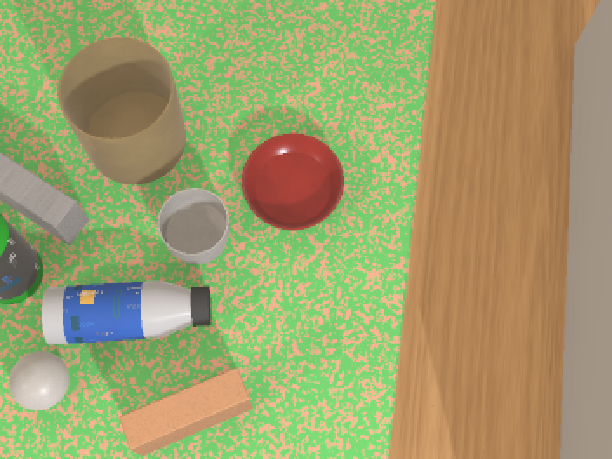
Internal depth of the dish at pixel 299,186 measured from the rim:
0.016 m
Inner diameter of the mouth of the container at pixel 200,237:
0.053 m
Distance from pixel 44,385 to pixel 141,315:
0.084 m
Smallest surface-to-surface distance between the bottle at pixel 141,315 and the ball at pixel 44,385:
0.006 m
